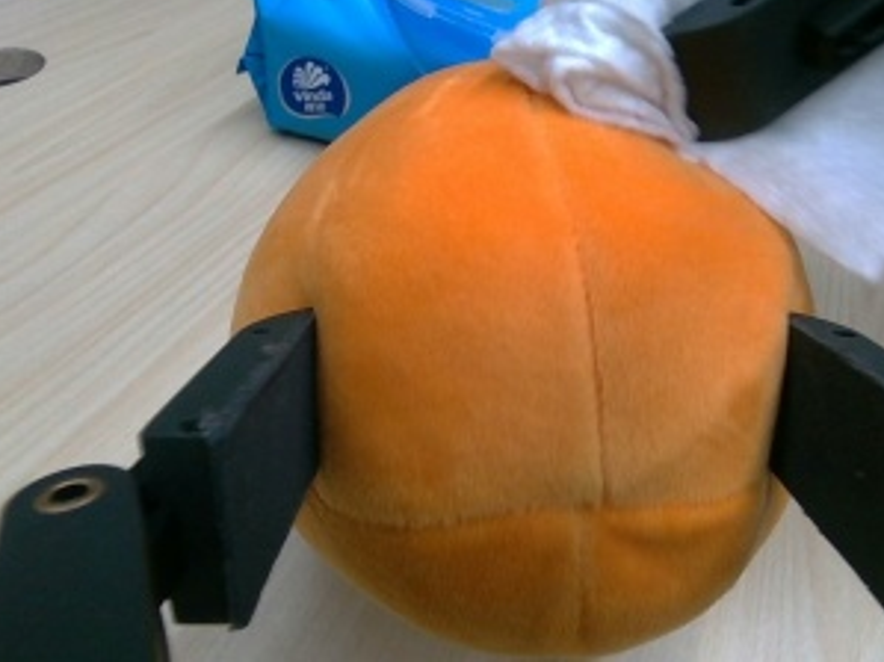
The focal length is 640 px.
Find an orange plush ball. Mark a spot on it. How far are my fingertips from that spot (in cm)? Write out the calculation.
Where the fingertips would meet: pixel (539, 350), depth ~ 11.4 cm
Orange plush ball: pixel (551, 285), depth ~ 7.7 cm
Ahead = object depth - fingertip depth = 7.7 - 11.4 = -3.7 cm
Right of the fingertips ~ -0.2 cm
Down from the fingertips ~ -1.0 cm
Straight-line distance = sqrt(ahead**2 + right**2 + down**2) = sqrt((-3.7)**2 + (-0.2)**2 + (-1.0)**2) = 3.8 cm
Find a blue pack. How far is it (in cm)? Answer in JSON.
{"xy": [362, 31], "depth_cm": 26.7}
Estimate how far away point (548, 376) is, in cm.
7.7
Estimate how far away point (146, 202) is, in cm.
27.4
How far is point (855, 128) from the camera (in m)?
0.106
